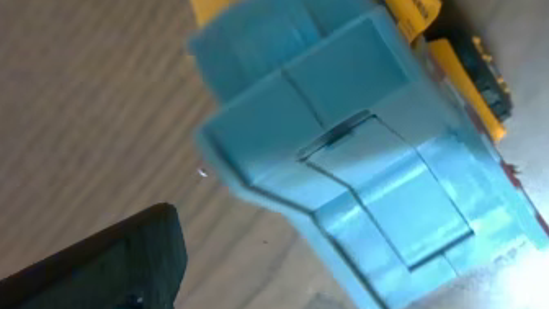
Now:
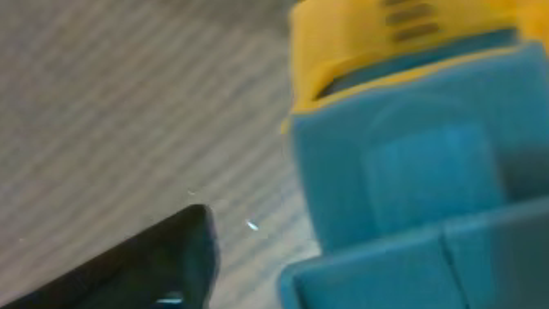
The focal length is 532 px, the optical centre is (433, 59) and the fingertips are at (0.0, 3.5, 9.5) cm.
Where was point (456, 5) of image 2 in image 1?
out of view
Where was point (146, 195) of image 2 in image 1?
[111, 167]
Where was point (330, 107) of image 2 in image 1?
[209, 21]
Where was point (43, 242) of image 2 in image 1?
[32, 226]
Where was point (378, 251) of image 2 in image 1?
[249, 92]
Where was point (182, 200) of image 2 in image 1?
[141, 165]
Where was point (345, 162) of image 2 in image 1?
[224, 52]
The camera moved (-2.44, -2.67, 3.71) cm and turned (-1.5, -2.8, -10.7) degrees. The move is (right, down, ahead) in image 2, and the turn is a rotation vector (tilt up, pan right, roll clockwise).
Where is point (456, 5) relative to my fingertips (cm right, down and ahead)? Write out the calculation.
Same point in image 1: out of view, so can't triangulate
Depth by eye ≈ 8.4 cm
Right of the camera = (x - centre x) · depth / focal length = (456 - 433) · 8.4 / 532 = 0.4 cm
Down from the camera = (y - centre y) · depth / focal length = (5 - 59) · 8.4 / 532 = -0.9 cm
Offset = (right, down, depth) - fingertips = (0.4, -0.9, 8.4) - (0.0, 3.5, 9.5) = (0.4, -4.4, -1.1) cm
Between the fingers? no
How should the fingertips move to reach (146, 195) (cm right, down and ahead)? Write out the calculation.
Same point in image 1: (111, 167)
Lens distortion: small
With the camera's turn undone = (111, 167) rotated by (1.5, 2.8, 10.7) degrees = (134, 93)
Disparity in y = 93 - 195 = -102 px
Pixels from centre = 93 - 59 = 34 px
Depth = (focal length · move down - pixels from centre · move ahead) / disparity = (532 · (-2.67) - 34 · 3.71) / (-102) = (-1420.44 - 126.14) / (-102) = -1546.58 / (-102) = 15.2 cm
Right of the camera = (x - centre x) · depth / focal length = (146 - 433) · 15.2 / 532 = -8.2 cm
Down from the camera = (y - centre y) · depth / focal length = (195 - 59) · 15.2 / 532 = 3.9 cm
Offset = (right, down, depth) - fingertips = (-8.2, 3.9, 15.2) - (0.0, 3.5, 9.5) = (-8.2, 0.4, 5.7) cm
Between the fingers? no
